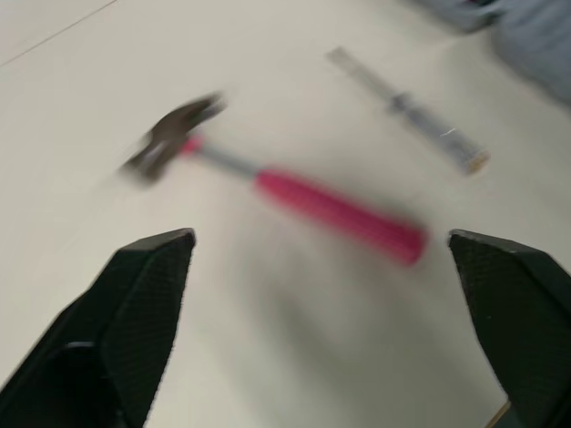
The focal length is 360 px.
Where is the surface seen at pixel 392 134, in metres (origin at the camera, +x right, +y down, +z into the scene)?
(0.068, -0.051, 0.227)

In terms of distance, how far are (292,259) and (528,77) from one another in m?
0.196

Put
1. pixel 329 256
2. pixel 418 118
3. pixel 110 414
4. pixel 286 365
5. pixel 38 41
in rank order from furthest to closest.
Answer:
pixel 38 41 → pixel 418 118 → pixel 329 256 → pixel 286 365 → pixel 110 414

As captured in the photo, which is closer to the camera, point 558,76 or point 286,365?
point 286,365

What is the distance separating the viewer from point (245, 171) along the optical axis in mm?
219

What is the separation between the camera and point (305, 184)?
0.203m

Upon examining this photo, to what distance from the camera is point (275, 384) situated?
16.7 cm

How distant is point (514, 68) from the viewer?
0.235 metres

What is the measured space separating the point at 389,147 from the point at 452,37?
0.340ft

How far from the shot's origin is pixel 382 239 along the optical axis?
188mm

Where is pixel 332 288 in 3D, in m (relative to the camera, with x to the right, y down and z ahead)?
(0.025, 0.039, 0.191)

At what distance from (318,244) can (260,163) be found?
6.3cm

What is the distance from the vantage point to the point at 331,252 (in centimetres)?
19.9

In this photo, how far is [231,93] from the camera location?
24.5cm

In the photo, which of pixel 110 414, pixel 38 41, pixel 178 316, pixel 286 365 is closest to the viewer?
pixel 110 414

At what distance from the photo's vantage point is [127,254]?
7.3 centimetres

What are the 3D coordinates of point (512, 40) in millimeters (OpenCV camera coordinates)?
(147, -113, 229)

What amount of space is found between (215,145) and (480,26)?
0.669 ft

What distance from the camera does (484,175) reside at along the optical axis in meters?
0.213

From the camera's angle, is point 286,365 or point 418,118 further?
point 418,118

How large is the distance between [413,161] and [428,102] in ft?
0.153

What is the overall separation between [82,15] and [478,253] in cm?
33.7
